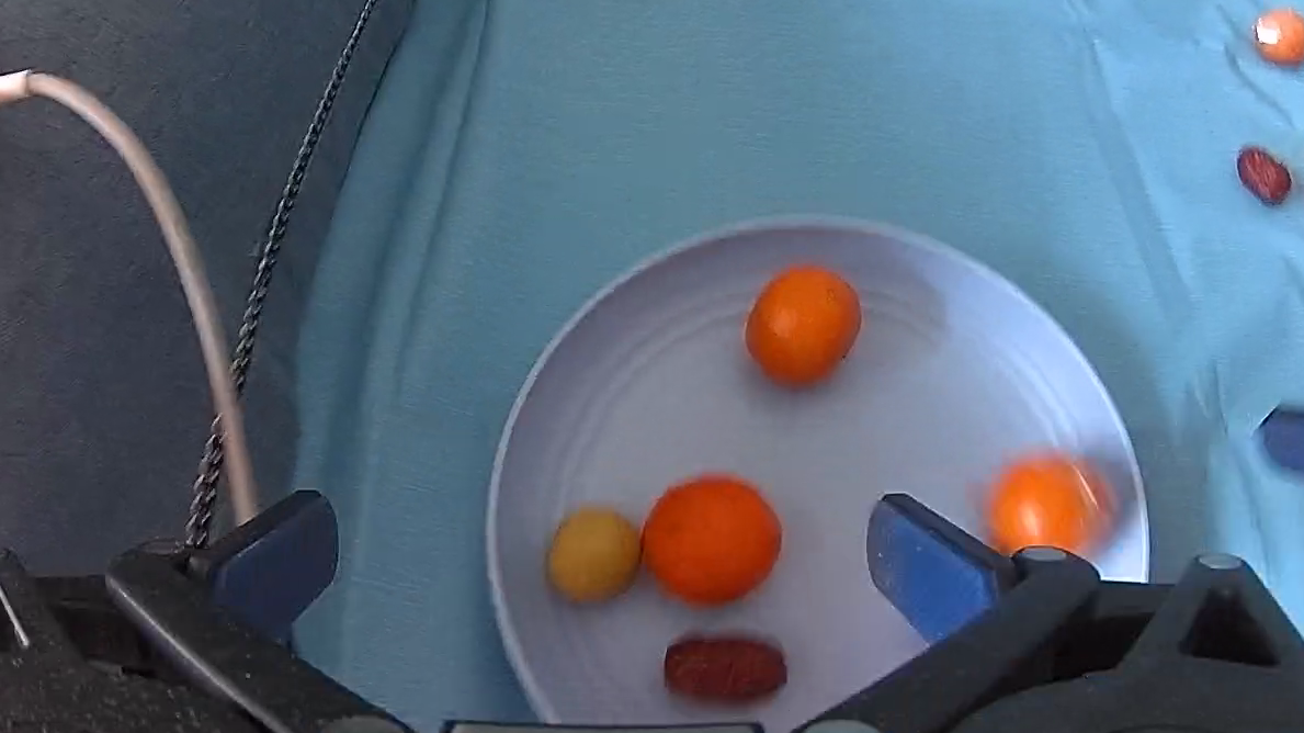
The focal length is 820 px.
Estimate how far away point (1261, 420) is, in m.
0.24
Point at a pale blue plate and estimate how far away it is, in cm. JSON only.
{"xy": [961, 360], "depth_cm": 25.8}
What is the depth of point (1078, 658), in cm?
8.1
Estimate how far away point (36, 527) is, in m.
0.14
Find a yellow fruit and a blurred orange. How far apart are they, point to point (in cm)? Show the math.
Yellow fruit: at (593, 552), depth: about 21.6 cm
Blurred orange: at (1049, 503), depth: about 20.3 cm
Difference across the image: about 12.9 cm
Depth difference = 21.6 - 20.3 = 1.3 cm
Distance = sqrt(difference across the image^2 + depth difference^2) = sqrt(12.9^2 + 1.3^2) = 13.0 cm
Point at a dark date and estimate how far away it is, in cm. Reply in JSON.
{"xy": [725, 667], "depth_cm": 20.1}
